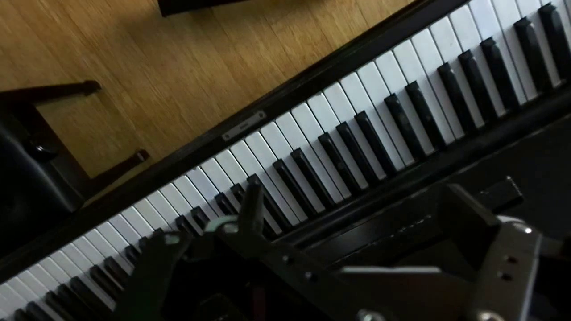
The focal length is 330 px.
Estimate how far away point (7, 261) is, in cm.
52.1
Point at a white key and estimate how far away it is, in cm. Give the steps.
Position in the image: (383, 123)
Edge pixels: (364, 65), (401, 169)
Apparent size = √((401 − 364)² + (169 − 65)²) = 110 px
Actual size ≈ 14.4 cm
Distance from the camera = focal length × actual size / apparent size = 330 × 14.4 / 110 = 43.2 cm
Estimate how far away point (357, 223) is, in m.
0.430
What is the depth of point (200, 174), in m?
0.443
